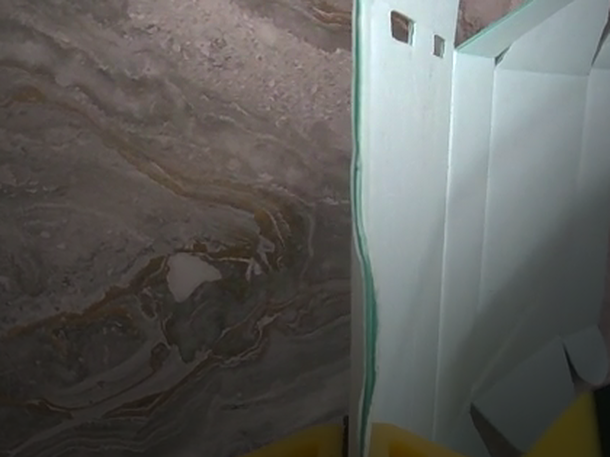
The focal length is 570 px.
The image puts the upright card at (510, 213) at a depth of 236 mm.
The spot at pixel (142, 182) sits 234 mm from the camera.
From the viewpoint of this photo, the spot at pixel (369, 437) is 81 mm away.
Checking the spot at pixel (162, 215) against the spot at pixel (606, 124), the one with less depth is the spot at pixel (162, 215).
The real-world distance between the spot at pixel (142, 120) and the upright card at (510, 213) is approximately 159 mm.
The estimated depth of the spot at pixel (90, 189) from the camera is 224 mm.
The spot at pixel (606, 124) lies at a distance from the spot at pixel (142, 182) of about 235 mm.
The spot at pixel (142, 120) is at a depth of 241 mm.
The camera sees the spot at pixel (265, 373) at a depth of 234 mm.
